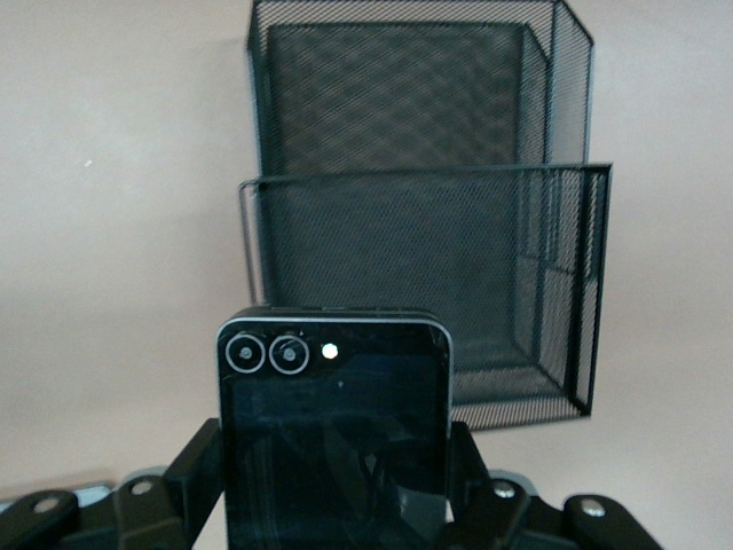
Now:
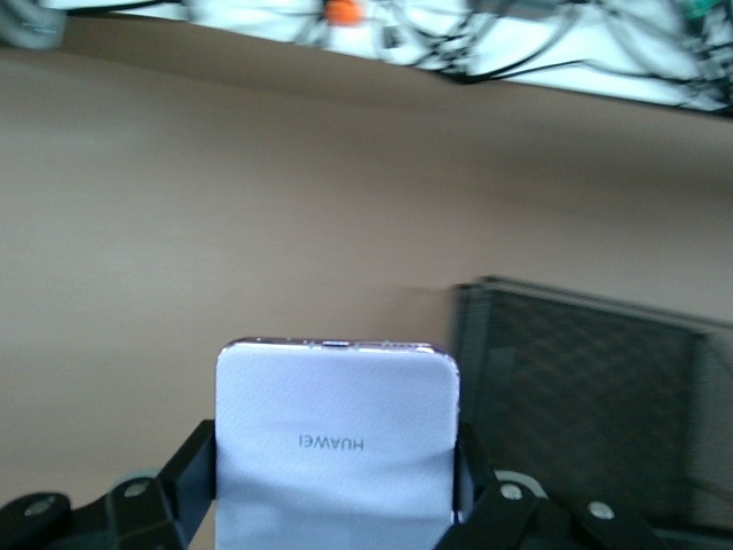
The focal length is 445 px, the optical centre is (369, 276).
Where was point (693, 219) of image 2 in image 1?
out of view
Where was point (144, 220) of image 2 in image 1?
out of view
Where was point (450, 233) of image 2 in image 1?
out of view
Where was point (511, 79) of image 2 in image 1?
out of view
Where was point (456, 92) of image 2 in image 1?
out of view
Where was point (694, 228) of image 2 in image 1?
out of view
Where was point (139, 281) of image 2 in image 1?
out of view
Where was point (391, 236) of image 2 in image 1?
out of view
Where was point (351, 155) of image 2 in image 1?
out of view
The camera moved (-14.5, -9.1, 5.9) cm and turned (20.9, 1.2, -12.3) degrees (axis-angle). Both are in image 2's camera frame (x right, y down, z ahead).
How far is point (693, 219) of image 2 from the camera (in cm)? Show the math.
In image 1: out of view, so can't triangulate
Estimated depth ≈ 43.0 cm
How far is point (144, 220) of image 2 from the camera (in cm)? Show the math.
In image 1: out of view, so can't triangulate
Estimated depth ≈ 37.3 cm
